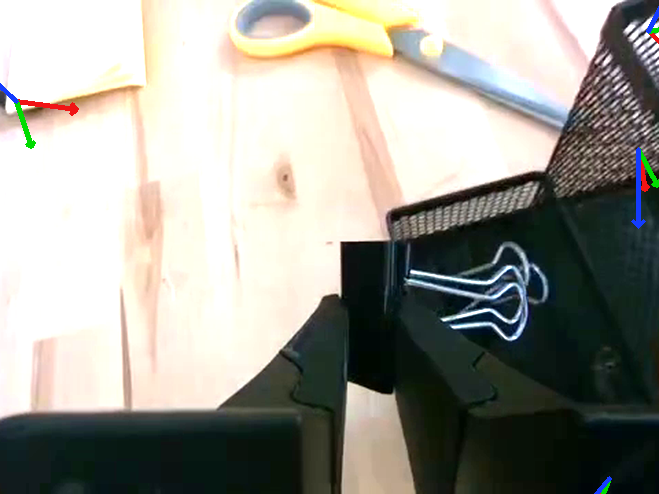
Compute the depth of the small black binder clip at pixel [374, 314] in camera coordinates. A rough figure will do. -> 4 inches
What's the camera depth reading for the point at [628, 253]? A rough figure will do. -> 6 inches
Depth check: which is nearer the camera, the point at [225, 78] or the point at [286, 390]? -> the point at [286, 390]
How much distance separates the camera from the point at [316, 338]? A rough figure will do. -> 3 inches
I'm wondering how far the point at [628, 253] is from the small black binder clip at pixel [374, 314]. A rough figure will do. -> 4 inches
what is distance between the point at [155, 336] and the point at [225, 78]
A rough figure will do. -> 5 inches
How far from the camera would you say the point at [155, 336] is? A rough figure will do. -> 7 inches
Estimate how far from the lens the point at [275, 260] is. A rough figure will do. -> 7 inches
